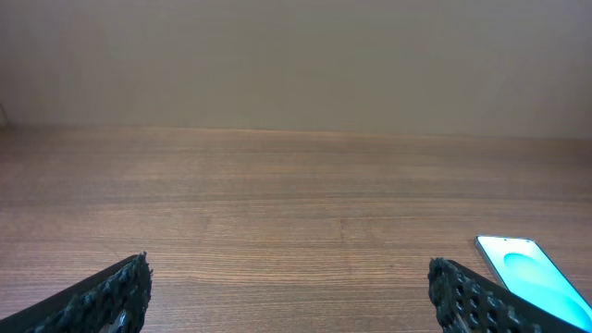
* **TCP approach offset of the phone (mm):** 173
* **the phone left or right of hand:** right
